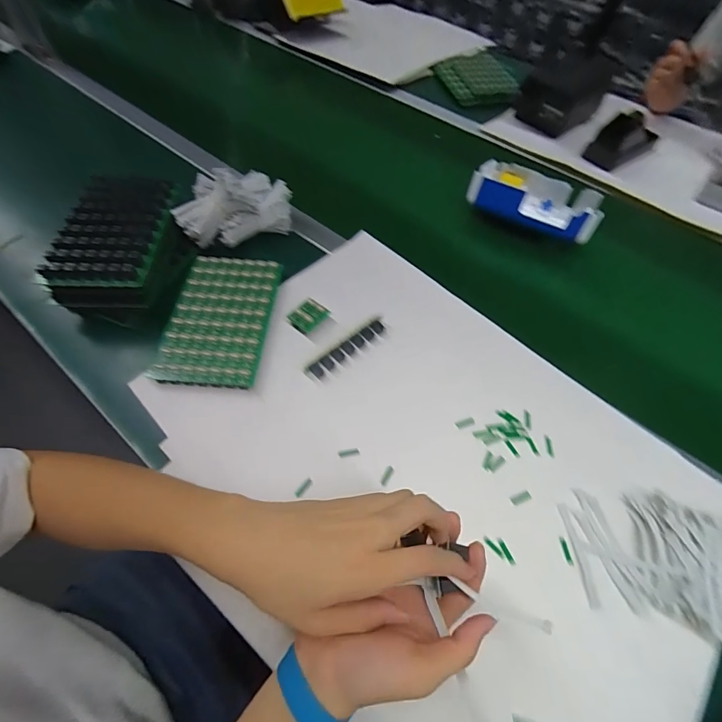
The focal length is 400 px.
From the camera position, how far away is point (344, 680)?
0.255 metres

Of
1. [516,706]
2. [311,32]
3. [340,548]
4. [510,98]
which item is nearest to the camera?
[340,548]

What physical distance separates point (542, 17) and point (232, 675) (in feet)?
7.551

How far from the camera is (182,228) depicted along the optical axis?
52.5 cm

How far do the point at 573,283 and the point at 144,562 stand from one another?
0.690 m

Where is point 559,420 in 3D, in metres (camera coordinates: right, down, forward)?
(0.220, 0.066, 0.444)

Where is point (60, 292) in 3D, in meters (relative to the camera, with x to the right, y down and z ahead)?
(-0.354, -0.080, 0.472)

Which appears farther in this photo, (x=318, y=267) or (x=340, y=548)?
(x=318, y=267)

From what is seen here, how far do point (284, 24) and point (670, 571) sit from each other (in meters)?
1.288

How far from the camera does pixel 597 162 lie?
73.6 centimetres

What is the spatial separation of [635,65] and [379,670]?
2.103 m

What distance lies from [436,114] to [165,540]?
3.027 feet

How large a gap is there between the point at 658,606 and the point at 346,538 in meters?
0.296

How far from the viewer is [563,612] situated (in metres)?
0.350

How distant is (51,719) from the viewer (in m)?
0.283

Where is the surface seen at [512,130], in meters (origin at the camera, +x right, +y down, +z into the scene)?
(0.302, -0.460, 0.800)

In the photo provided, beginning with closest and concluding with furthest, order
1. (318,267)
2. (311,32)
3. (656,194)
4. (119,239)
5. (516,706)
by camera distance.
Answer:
(516,706) < (119,239) < (318,267) < (656,194) < (311,32)

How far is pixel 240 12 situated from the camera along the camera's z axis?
3.396ft

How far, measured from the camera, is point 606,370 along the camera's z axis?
584 mm

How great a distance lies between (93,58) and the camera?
1.047 metres

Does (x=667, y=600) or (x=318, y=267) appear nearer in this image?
(x=667, y=600)

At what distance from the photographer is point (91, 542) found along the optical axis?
1.052ft

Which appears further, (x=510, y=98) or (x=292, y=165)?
(x=292, y=165)
